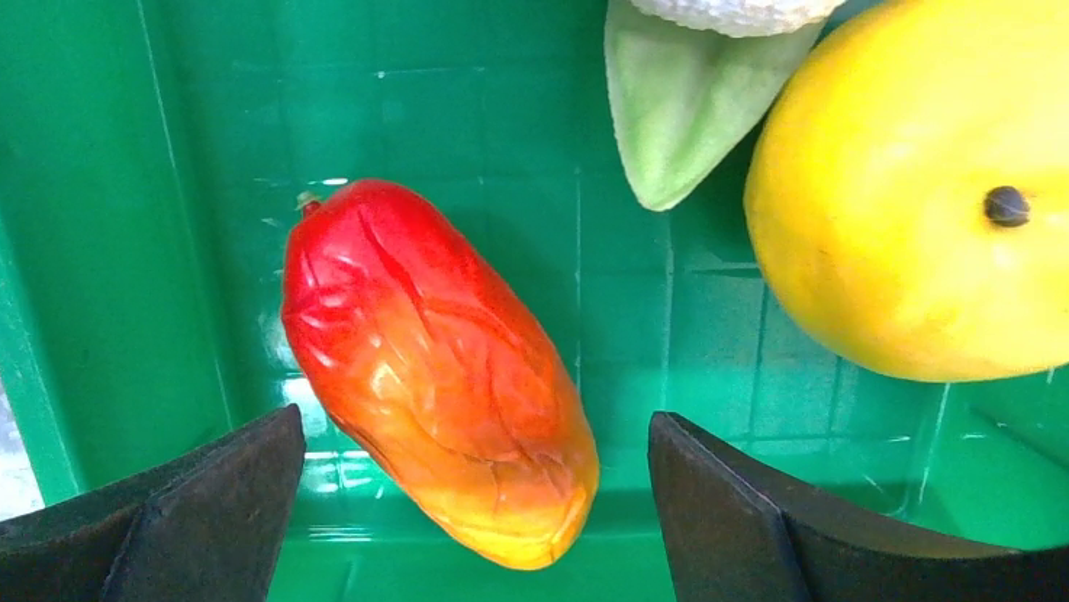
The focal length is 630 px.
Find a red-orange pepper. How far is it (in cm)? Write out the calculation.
Pixel: (418, 340)
Edge pixels: (301, 221), (581, 531)
Apparent size = √((581 − 301)² + (531 − 221)²) = 418 px
Actual size ≈ 9.7 cm
Depth = focal length × actual size ÷ apparent size = 630 × 9.7 ÷ 418 = 14.6 cm
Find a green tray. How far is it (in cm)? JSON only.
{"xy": [132, 124], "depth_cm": 14.8}
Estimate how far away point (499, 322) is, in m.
0.138
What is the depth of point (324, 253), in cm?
13.3
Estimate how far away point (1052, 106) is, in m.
0.097
